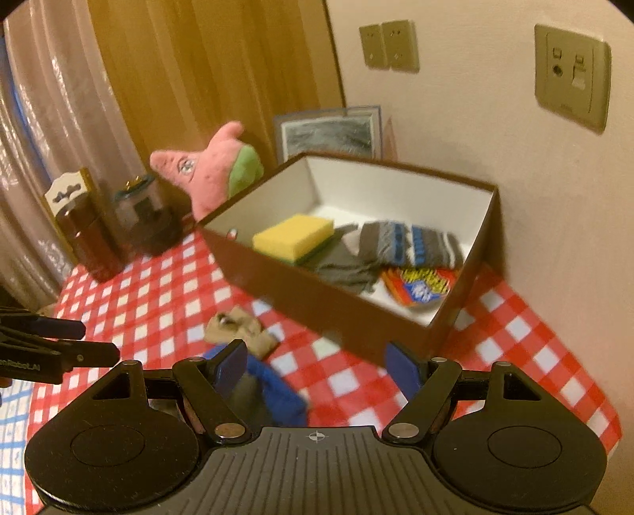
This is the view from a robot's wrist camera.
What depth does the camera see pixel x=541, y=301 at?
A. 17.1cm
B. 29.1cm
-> B.
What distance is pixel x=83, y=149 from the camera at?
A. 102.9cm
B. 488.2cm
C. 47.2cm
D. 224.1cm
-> A.
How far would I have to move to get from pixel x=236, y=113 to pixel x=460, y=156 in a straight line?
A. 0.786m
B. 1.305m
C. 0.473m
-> C.
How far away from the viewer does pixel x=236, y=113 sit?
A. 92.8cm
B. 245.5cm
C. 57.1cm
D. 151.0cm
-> C.
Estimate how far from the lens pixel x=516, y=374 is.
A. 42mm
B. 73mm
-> B.
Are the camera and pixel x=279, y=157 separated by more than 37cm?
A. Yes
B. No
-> A.
